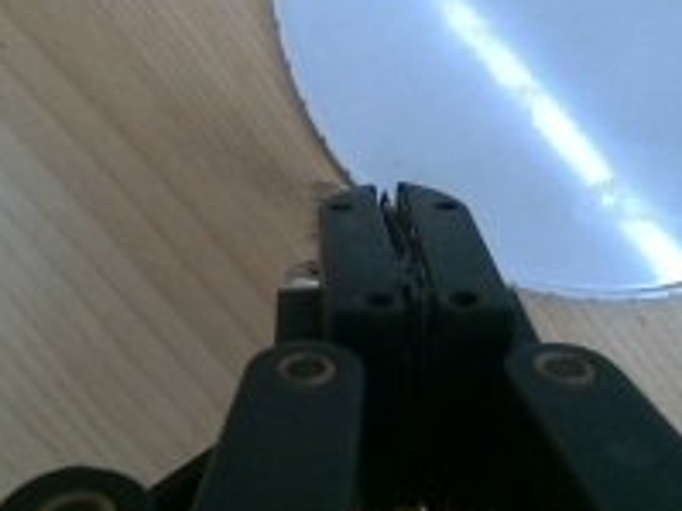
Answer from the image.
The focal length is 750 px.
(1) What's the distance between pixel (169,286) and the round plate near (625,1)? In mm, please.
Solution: 139 mm
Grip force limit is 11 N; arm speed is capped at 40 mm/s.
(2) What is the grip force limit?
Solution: 11 N
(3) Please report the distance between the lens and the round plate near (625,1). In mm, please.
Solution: 183 mm
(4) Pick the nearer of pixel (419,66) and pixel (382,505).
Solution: pixel (382,505)
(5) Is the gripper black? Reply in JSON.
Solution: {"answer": "yes"}
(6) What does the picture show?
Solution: A black robot gripper is over a wooden surface, next to a shiny, pale round object.
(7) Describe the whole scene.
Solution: A black gripper with its two jaws close together reaches in from the bottom of the view. Beyond it, a pale, bluish-white round object with a bright streak of reflected light lies on a light wooden surface.
